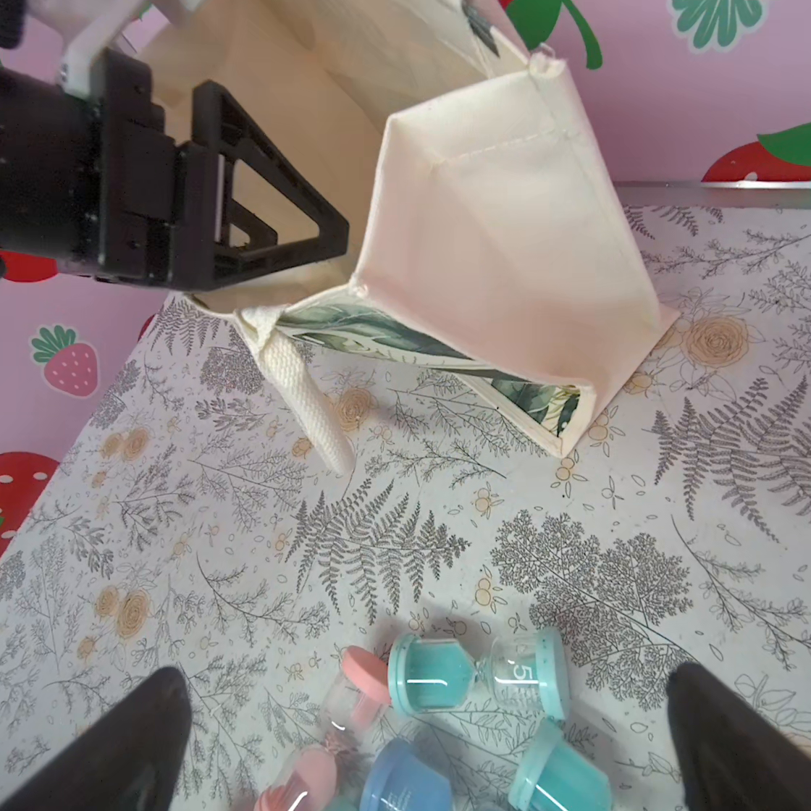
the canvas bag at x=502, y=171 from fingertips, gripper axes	Right 1.2 in; up 3.3 in; forward 6.2 in.
